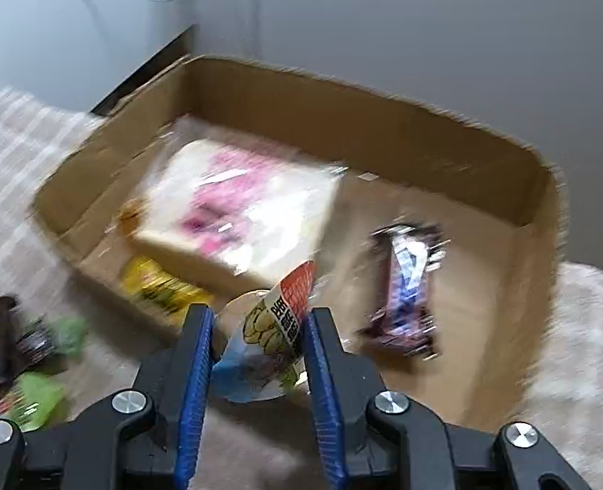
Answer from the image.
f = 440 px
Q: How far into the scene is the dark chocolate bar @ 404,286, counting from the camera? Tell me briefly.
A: It's roughly 21.6 cm from the lens.
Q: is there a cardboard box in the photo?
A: yes, there is
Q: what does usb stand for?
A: universal serial bus
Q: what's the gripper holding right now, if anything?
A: it's holding a small colourful packet with red, yellow and blue on it.
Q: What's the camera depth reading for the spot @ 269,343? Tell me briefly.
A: I'd say 11.3 cm.
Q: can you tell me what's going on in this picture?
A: a gripper with blue-lined fingers holds a small packet over an open cardboard box with wrapped snacks inside, set on a checked cloth.
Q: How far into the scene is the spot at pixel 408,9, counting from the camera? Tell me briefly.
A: The depth is 54.5 cm.
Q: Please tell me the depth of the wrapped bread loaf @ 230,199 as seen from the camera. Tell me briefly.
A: The depth is 23.1 cm.
